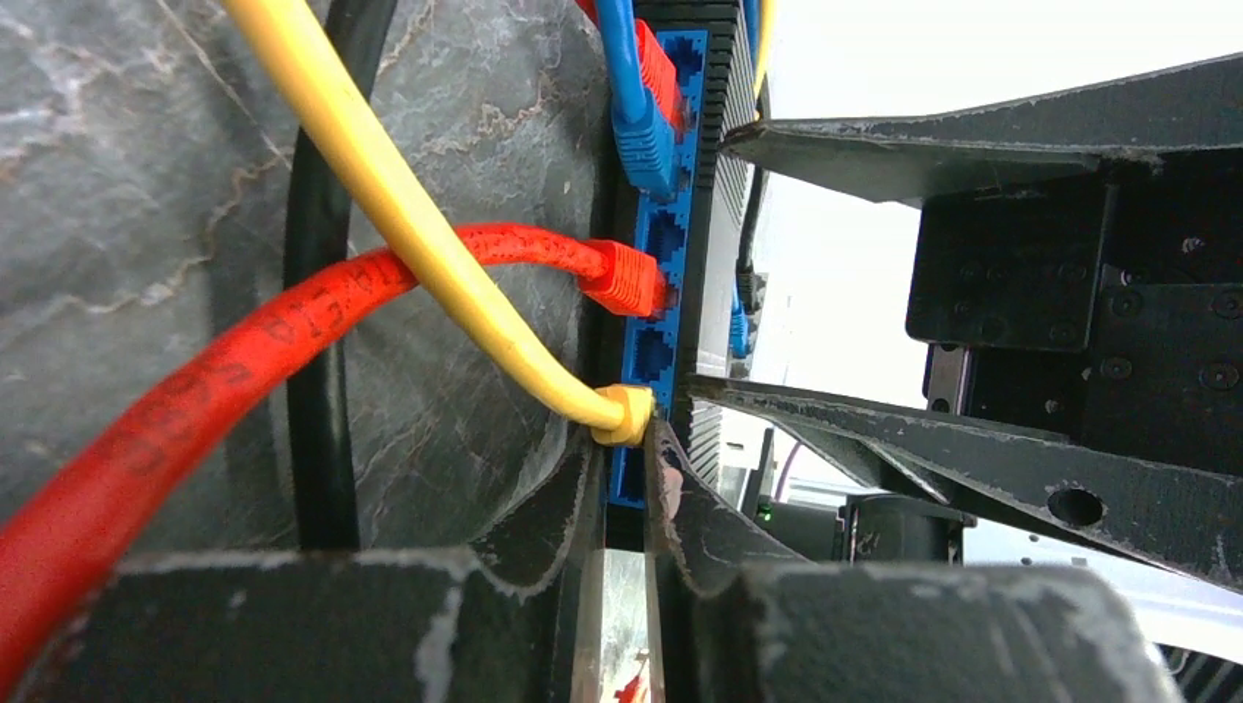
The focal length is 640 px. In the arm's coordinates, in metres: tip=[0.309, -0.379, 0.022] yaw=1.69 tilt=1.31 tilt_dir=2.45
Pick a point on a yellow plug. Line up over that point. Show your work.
Yellow plug: at (632, 396)
Going straight down, the gripper lands at: (623, 432)
Error right in the picture ≈ -0.017 m
Error up in the picture ≈ 0.013 m
Picture right, in the arm's axes = (cos(yaw), sin(yaw)) = (cos(1.69), sin(1.69)) = (-0.119, 0.993)
Picture up, in the arm's axes = (-sin(yaw), cos(yaw)) = (-0.993, -0.119)
Move = error right × picture right + error up × picture up = -0.017 × (-0.119, 0.993) + 0.013 × (-0.993, -0.119) = (-0.011, -0.018) m
New position = tip + move = (0.309, -0.379) + (-0.011, -0.018) = (0.298, -0.397) m
Distance to move = √((-0.011)² + (-0.018)²) = 0.021 m
Lined up before the move (within 0.02 m)? 0.021 ≥ 0.02, so no
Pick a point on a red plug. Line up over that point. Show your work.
Red plug: at (628, 289)
Going straight down, the gripper lands at: (623, 432)
Error right in the picture ≈ -0.011 m
Error up in the picture ≈ 0.035 m
Picture right, in the arm's axes = (cos(yaw), sin(yaw)) = (cos(1.69), sin(1.69)) = (-0.119, 0.993)
Picture up, in the arm's axes = (-sin(yaw), cos(yaw)) = (-0.993, -0.119)
Move = error right × picture right + error up × picture up = -0.011 × (-0.119, 0.993) + 0.035 × (-0.993, -0.119) = (-0.033, -0.015) m
New position = tip + move = (0.309, -0.379) + (-0.033, -0.015) = (0.276, -0.394) m
Distance to move = √((-0.033)² + (-0.015)²) = 0.036 m
Lined up before the move (within 0.02 m)? 0.036 ≥ 0.02, so no
